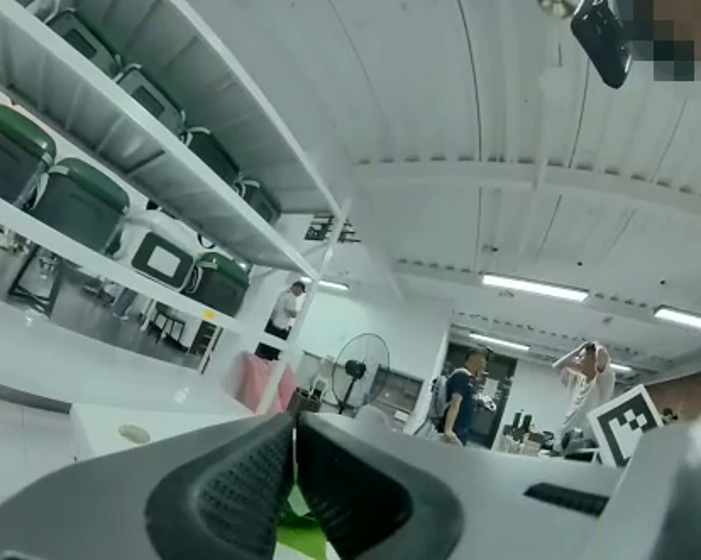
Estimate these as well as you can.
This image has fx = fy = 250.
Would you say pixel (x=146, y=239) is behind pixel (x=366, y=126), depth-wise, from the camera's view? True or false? false
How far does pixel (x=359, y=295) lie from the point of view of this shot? approximately 5.50 meters
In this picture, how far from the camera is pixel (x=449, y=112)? approximately 1.77 meters
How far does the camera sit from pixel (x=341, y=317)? approximately 5.41 meters
